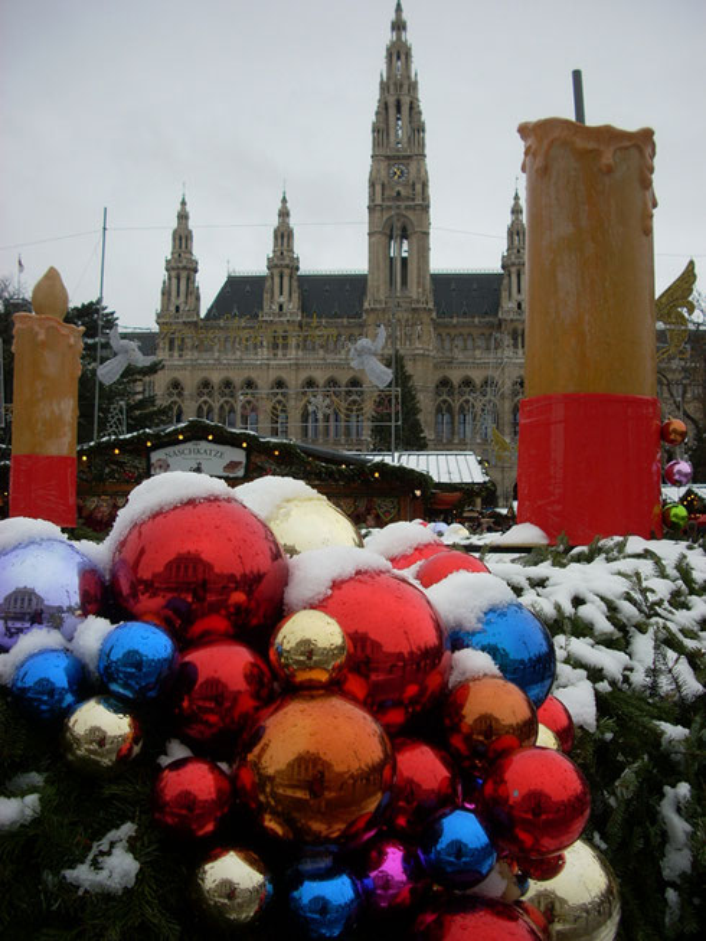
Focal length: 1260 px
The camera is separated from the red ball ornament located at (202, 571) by one hundred fifty-two centimetres.
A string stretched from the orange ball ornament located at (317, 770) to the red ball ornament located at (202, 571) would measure twenty-eight centimetres.
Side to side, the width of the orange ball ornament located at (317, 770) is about seventeen centimetres.
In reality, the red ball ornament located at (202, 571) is twenty-one centimetres wide.
